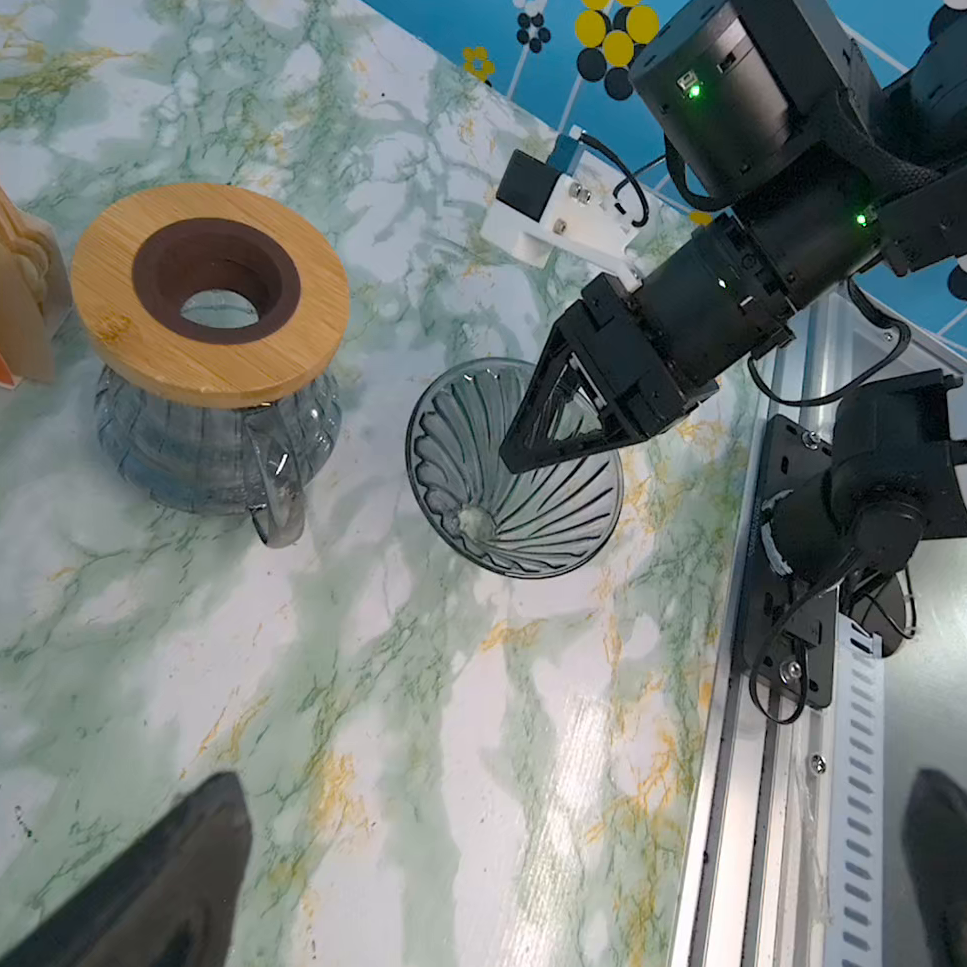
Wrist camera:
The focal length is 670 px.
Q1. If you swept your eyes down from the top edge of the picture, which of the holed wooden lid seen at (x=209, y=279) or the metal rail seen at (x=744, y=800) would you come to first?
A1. The holed wooden lid.

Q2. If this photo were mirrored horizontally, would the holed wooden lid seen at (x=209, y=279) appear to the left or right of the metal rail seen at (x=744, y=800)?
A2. Right.

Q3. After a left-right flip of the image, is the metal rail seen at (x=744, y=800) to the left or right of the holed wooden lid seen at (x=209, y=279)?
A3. Left.

